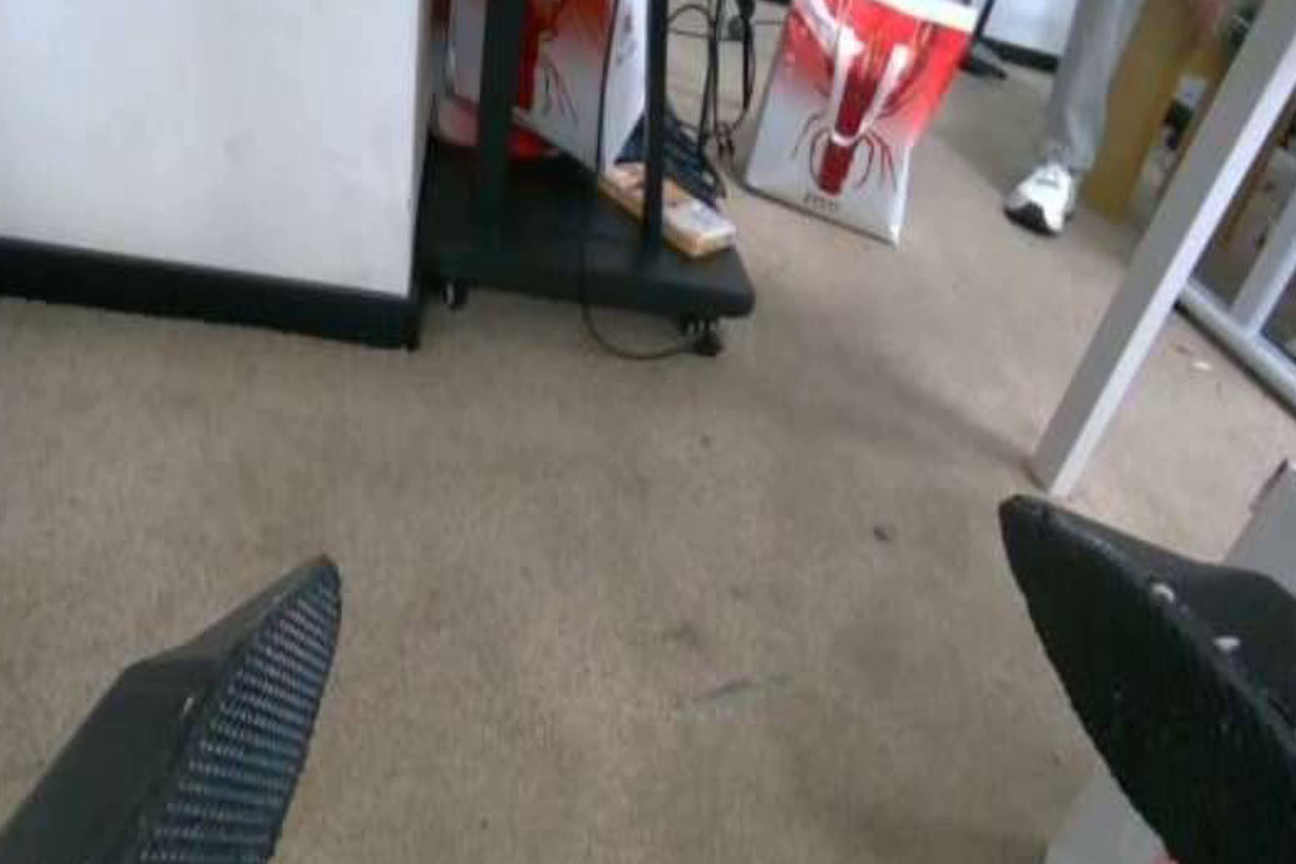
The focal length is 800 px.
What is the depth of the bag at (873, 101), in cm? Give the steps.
Physical size ≈ 27.3 cm
Edges: (772, 65), (928, 121)
Size in the image = √((928 - 772)² + (121 - 65)²) = 166 px
Depth = focal length × physical size / size in the image = 800 × 27.3 / 166 = 131.6 cm
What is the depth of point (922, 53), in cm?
129.8
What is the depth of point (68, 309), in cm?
81.3
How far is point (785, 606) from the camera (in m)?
0.758
